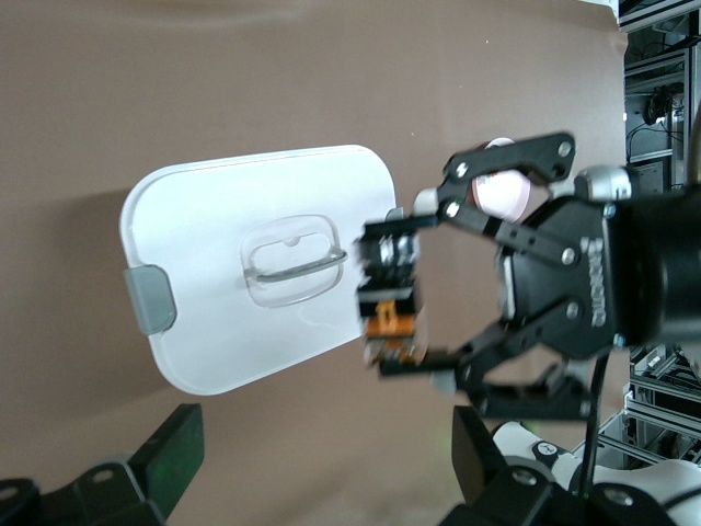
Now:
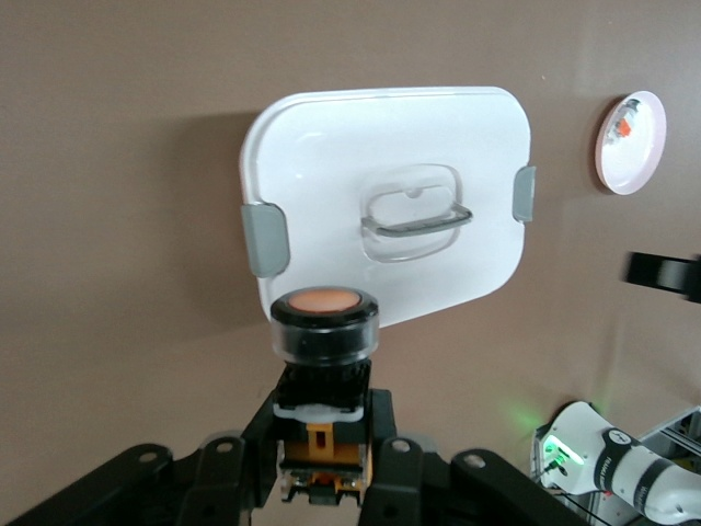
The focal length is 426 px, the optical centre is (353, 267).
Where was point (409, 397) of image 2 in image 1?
[337, 441]
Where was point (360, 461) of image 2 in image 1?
moved
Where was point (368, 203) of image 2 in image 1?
[249, 255]
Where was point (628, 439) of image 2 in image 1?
[554, 449]
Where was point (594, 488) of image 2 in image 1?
hidden
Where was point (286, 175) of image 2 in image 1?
[164, 238]
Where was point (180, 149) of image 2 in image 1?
[69, 227]
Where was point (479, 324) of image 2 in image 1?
hidden
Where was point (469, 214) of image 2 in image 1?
[344, 254]
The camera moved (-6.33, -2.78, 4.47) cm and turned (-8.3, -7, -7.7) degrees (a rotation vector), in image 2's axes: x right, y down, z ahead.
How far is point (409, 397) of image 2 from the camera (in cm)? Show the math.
In image 1: (337, 441)
Lens distortion: small
Corrected for the turn = (337, 441) rotated by (8.3, 7, 7.7) degrees = (370, 373)
Disparity in x = 370 - 409 = -39 px
Pixels from centre = 370 - 353 = 17 px
Depth = (focal length * move right - pixels from centre * move ahead) / disparity = (426 * (-6.33) - 17 * 4.47) / (-39) = (-2696.58 - 75.99) / (-39) = -2772.57 / (-39) = 71.1 cm
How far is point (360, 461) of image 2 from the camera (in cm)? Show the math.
In image 1: it moved, so can't triangulate
Depth by eye ~ 12.7 cm
